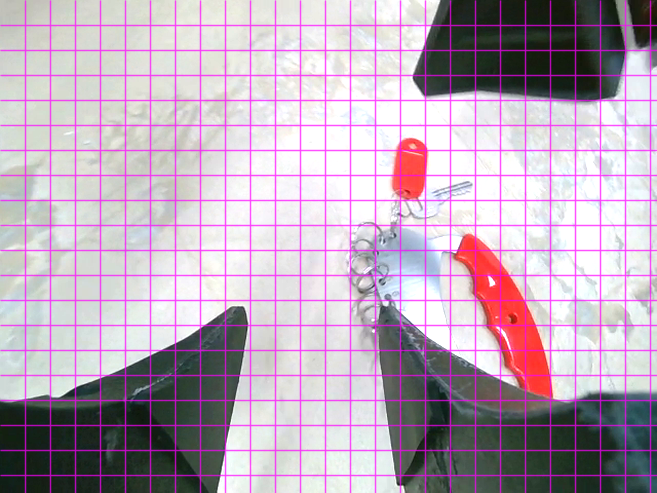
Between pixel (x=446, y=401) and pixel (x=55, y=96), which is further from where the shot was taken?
Pixel (x=55, y=96).

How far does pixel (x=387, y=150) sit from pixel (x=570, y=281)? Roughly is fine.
6 inches.

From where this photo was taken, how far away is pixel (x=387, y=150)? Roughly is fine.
11 inches.

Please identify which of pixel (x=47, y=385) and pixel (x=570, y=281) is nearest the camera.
Pixel (x=47, y=385).

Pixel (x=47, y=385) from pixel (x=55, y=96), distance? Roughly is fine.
7 inches.

